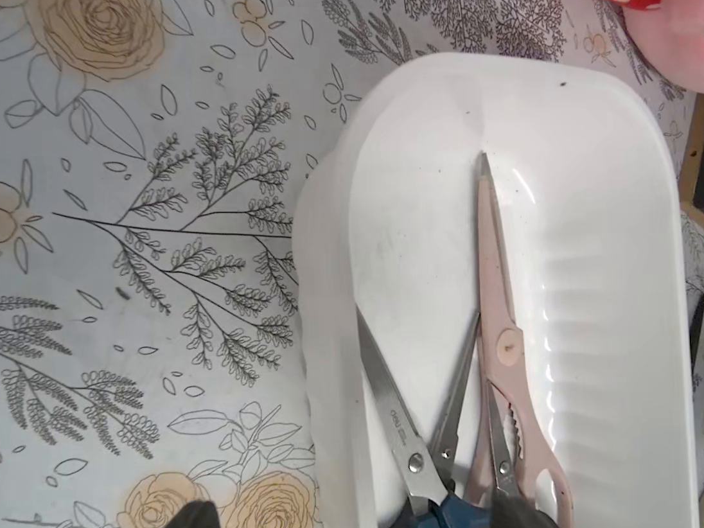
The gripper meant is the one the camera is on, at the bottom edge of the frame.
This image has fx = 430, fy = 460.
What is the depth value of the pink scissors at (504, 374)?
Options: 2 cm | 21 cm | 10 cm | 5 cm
21 cm
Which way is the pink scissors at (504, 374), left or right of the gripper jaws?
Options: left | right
right
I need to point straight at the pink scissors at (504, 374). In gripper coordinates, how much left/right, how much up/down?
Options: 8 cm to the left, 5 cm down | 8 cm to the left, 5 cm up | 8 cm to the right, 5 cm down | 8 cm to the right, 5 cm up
8 cm to the right, 5 cm down
